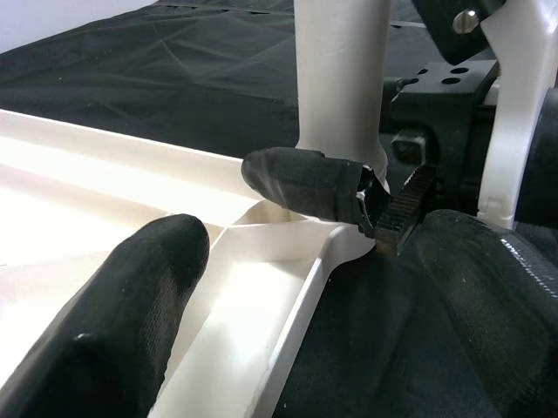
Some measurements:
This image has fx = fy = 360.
Is pixel <428, 126> nearer to the camera than pixel <364, 260>, or the other way round?
=> pixel <428, 126>
Who's closer to the camera, pixel <459, 70> or pixel <70, 129>?
=> pixel <459, 70>
Along the viewing direction, how far away is pixel <252, 167> in centimeters?
=> approx. 14.3 cm
So how far away from us is pixel <300, 205> in this picture in centimeters?
=> approx. 13.6 cm
